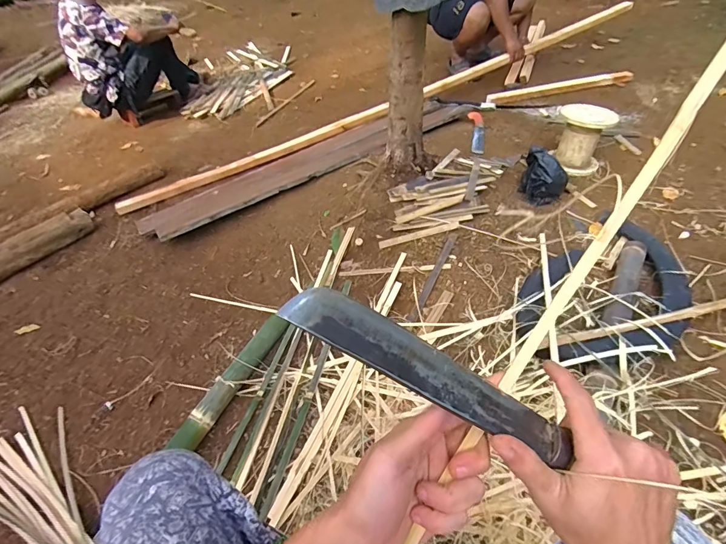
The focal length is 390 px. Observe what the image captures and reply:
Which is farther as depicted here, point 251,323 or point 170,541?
point 251,323

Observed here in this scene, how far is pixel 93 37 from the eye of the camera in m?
1.899

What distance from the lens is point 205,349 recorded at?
1.109 m

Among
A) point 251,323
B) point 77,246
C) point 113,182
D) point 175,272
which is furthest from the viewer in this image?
point 113,182

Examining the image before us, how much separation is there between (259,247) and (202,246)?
0.775ft

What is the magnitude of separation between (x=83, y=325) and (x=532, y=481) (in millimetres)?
1367

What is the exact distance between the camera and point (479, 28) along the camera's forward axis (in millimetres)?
2187

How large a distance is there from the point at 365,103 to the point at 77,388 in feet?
6.563

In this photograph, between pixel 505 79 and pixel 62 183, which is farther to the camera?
pixel 505 79

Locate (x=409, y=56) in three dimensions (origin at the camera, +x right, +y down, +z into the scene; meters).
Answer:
(0.132, -0.609, 1.110)

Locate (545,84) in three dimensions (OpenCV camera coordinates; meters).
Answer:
(0.998, -1.028, 2.156)

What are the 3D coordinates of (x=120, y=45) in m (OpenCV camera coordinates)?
(-1.217, -1.135, 1.973)

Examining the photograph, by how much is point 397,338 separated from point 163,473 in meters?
0.318

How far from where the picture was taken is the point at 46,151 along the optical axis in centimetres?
224.6

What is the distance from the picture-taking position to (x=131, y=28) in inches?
76.66

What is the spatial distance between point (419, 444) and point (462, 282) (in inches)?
34.78

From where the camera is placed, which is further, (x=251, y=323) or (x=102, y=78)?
(x=102, y=78)

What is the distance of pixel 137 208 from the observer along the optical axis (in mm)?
1679

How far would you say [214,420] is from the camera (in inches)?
35.42

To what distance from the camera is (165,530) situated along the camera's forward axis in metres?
0.385

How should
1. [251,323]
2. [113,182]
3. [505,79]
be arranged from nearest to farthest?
[251,323] → [113,182] → [505,79]

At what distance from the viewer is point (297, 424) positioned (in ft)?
2.949

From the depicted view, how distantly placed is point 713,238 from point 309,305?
1.497 meters
